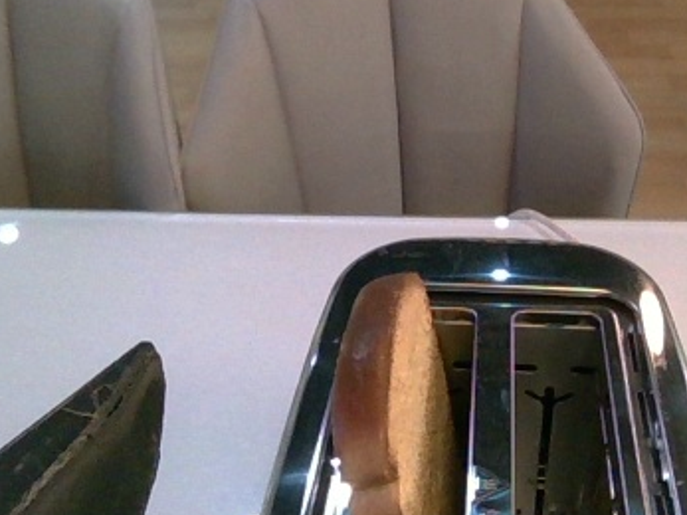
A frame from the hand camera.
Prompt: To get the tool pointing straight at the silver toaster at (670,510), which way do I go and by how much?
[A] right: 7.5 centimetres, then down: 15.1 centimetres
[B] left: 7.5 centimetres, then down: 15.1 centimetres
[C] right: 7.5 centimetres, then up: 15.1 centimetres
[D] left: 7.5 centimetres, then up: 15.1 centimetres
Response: A

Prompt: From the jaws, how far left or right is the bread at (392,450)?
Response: left: 1.7 centimetres

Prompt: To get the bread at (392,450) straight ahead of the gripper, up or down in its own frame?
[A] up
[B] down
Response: B

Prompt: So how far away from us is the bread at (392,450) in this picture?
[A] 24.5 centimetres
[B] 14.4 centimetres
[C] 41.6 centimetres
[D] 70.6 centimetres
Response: A

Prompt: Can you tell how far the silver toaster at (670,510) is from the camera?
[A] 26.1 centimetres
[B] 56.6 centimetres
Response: A

